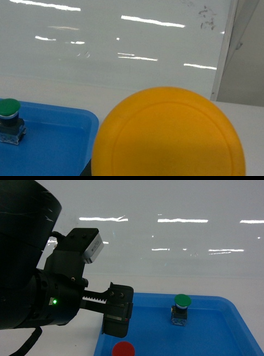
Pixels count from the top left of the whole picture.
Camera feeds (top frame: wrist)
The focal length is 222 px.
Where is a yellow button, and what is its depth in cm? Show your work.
Pixel: (168, 154)
Endpoints: (93, 151), (243, 151)
Span in the image = 243 - 93 = 150 px
Real span: about 4.5 cm
Depth = focal length * real span / span in the image = 222 * 4.5 / 150 = 6.7 cm
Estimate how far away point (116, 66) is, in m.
0.58
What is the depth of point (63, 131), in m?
0.42
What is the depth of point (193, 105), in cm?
6.8
